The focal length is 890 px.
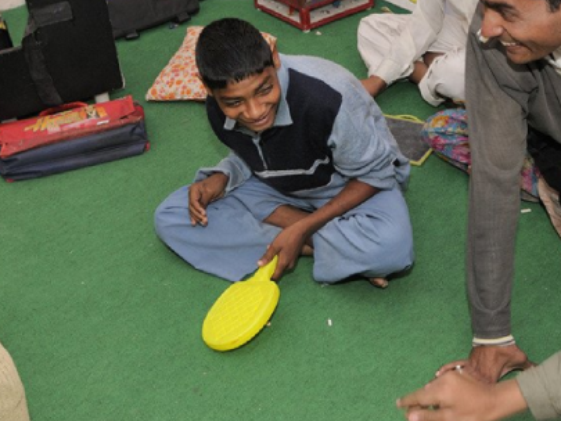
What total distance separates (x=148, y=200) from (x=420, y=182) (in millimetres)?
871

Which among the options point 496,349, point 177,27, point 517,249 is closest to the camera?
point 496,349

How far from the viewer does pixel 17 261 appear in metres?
2.68

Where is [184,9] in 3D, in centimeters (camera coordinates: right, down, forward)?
(-42, -89, 395)

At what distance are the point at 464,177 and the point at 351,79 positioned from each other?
0.67 meters

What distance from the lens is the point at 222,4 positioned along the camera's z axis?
4117 mm

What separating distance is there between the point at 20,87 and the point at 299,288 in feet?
4.63

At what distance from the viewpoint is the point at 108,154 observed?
121 inches

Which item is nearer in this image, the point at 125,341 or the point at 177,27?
the point at 125,341

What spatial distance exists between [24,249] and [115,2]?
4.73 feet

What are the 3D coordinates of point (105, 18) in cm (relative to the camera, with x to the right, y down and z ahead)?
(-63, -69, 326)

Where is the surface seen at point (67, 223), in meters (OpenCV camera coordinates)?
(-0.65, 0.04, 2.81)

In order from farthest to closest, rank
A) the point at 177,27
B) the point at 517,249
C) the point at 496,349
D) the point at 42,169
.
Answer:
the point at 177,27 > the point at 42,169 > the point at 517,249 > the point at 496,349

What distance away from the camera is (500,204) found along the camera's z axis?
6.55ft

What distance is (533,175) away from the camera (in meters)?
2.63

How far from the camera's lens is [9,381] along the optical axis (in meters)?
1.73

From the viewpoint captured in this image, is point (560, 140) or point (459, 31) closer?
point (560, 140)

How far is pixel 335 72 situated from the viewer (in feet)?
7.71

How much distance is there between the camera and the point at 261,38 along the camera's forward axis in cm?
214

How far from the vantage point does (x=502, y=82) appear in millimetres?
1953

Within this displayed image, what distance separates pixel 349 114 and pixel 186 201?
0.58 meters

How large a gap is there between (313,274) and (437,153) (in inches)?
29.0
